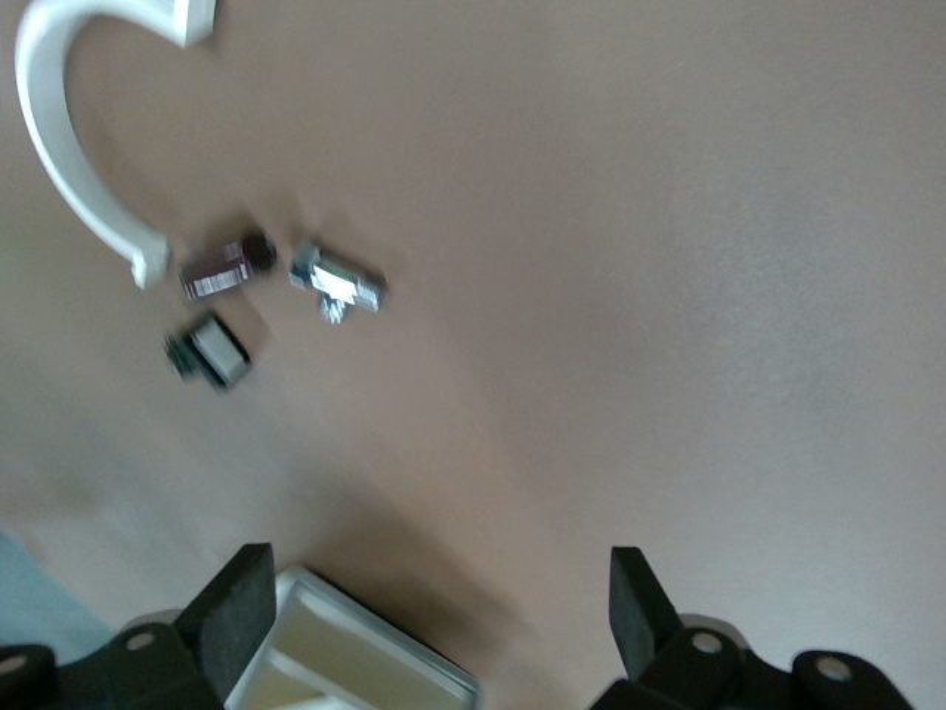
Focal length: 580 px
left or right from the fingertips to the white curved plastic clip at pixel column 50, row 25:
left
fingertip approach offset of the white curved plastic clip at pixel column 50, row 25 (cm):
15.9
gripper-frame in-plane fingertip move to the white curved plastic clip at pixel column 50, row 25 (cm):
left by 21.7; up by 22.7
